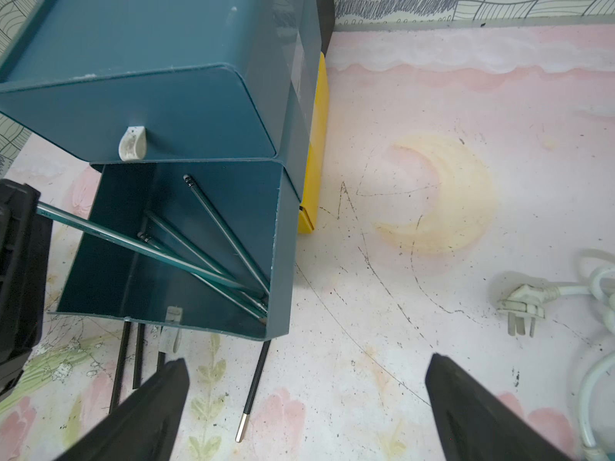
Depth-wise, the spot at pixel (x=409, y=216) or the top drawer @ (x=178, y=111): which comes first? The top drawer @ (x=178, y=111).
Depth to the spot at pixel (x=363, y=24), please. ~43.6 centimetres.
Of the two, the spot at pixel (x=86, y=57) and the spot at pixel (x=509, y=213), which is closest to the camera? The spot at pixel (x=86, y=57).
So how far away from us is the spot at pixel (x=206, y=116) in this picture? ~15.4 centimetres.
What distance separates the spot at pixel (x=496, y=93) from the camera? ~34.1 centimetres.
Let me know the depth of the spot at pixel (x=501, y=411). ~6.9 centimetres.
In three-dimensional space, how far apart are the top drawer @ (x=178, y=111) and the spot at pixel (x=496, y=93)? ~39.1 centimetres.
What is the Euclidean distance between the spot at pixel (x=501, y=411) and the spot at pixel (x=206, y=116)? ~17.7 centimetres.
